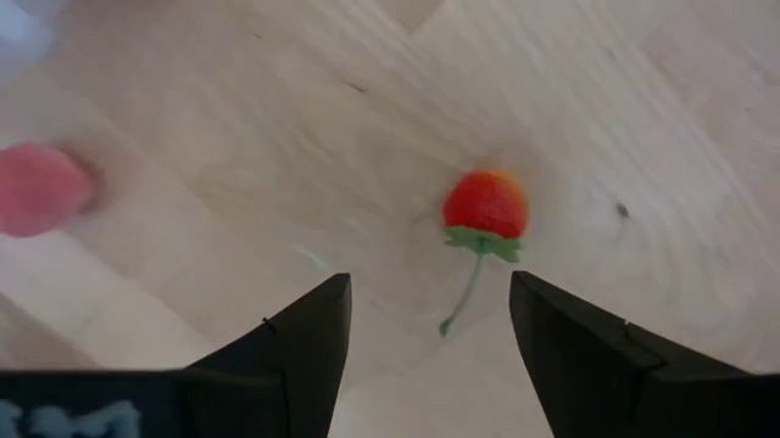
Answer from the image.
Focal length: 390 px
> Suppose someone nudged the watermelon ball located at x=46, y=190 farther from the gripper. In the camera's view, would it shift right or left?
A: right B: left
B
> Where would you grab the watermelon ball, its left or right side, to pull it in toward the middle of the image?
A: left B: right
B
